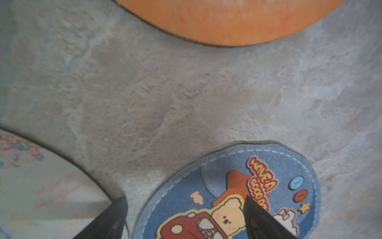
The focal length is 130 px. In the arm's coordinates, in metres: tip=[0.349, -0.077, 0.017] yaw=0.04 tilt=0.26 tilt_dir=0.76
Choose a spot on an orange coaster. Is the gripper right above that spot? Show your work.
Orange coaster: pixel (227, 18)
Where the gripper would land: (186, 193)
Error right in the image ~ 0.022 m
Error up in the image ~ 0.104 m
Image right, in the arm's axes = (cos(yaw), sin(yaw)) = (cos(0.04), sin(0.04)) = (0.999, 0.040)
Image up, in the arm's axes = (-sin(yaw), cos(yaw)) = (-0.040, 0.999)
Move = error right * image right + error up * image up = 0.022 * (0.999, 0.040) + 0.104 * (-0.040, 0.999) = (0.018, 0.105) m
Goal = tip + move = (0.349, -0.077) + (0.018, 0.105) = (0.367, 0.028) m
Length of the move = sqrt(0.018**2 + 0.105**2) = 0.107 m
Lined up (within 0.02 m)? 0.107 >= 0.02, so no
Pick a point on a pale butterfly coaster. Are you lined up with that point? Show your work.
Pale butterfly coaster: pixel (41, 196)
Where the gripper would land: (186, 193)
Error right in the image ~ -0.089 m
Error up in the image ~ 0.014 m, after correcting for the viewing angle (in raw pixels, the point is below the landing spot)
Image right, in the arm's axes = (cos(yaw), sin(yaw)) = (cos(0.04), sin(0.04)) = (0.999, 0.040)
Image up, in the arm's axes = (-sin(yaw), cos(yaw)) = (-0.040, 0.999)
Move = error right * image right + error up * image up = -0.089 * (0.999, 0.040) + 0.014 * (-0.040, 0.999) = (-0.089, 0.010) m
Goal = tip + move = (0.349, -0.077) + (-0.089, 0.010) = (0.260, -0.067) m
Length of the move = sqrt((-0.089)**2 + 0.010**2) = 0.090 m
Lined up (within 0.02 m)? 0.090 >= 0.02, so no
